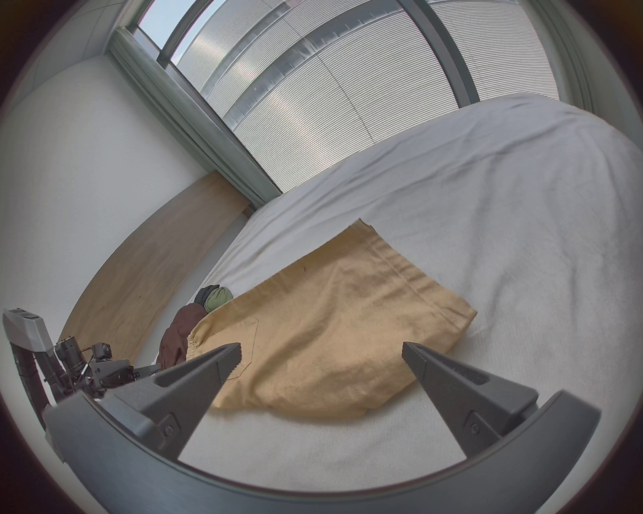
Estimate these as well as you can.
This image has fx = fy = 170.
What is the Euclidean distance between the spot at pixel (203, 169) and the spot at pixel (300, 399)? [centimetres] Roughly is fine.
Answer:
Estimated: 156 centimetres.
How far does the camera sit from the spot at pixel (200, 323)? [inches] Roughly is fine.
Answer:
Maybe 13 inches.
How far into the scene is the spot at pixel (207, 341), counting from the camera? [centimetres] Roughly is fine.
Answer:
Looks like 30 centimetres.
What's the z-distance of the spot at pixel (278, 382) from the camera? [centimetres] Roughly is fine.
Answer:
About 17 centimetres from the camera.
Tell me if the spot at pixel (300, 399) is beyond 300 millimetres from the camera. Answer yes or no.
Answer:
no
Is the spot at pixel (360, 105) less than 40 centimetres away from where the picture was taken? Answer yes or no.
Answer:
no
